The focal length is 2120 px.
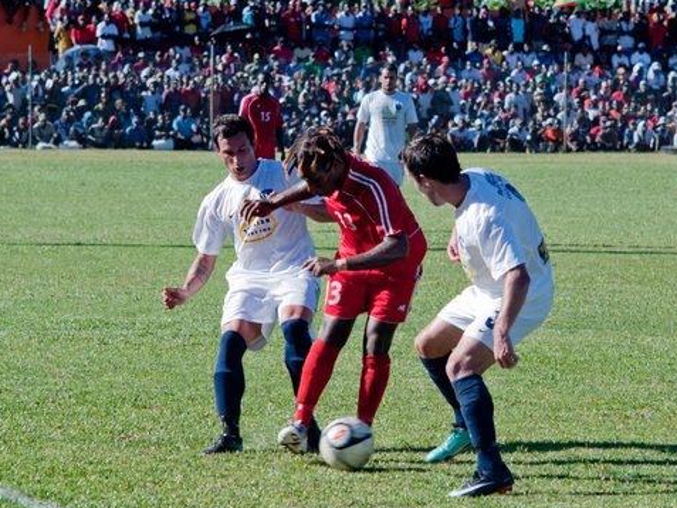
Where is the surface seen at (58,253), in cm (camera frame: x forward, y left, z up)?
(2440, 321, 1)

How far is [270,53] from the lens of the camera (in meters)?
60.8

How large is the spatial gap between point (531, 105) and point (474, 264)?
161ft

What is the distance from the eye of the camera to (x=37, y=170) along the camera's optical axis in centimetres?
4345

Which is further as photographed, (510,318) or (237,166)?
(237,166)

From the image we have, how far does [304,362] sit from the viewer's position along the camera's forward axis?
34.6 feet

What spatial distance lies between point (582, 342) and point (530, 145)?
140ft

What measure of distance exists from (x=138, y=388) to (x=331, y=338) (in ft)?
9.13

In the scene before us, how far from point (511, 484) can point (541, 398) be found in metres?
3.49

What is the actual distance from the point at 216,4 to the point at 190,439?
5750 centimetres

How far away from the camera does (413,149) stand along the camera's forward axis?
8997 mm

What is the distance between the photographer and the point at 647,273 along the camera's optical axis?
2237 cm

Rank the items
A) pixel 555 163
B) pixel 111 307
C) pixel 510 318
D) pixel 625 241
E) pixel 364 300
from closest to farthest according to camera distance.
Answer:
pixel 510 318 < pixel 364 300 < pixel 111 307 < pixel 625 241 < pixel 555 163

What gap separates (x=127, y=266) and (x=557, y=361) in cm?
908

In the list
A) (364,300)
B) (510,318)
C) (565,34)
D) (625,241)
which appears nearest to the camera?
(510,318)

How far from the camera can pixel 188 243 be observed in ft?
86.5

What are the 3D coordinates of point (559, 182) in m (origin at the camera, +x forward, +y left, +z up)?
(42.68, -4.47, 1.45)

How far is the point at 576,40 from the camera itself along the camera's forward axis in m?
65.1

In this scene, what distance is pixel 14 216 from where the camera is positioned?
3136 cm

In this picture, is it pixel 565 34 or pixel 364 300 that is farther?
pixel 565 34

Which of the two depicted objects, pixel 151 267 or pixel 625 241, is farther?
pixel 625 241

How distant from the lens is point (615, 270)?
74.3 ft

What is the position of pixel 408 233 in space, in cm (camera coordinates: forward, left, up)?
(1034, -34, 10)
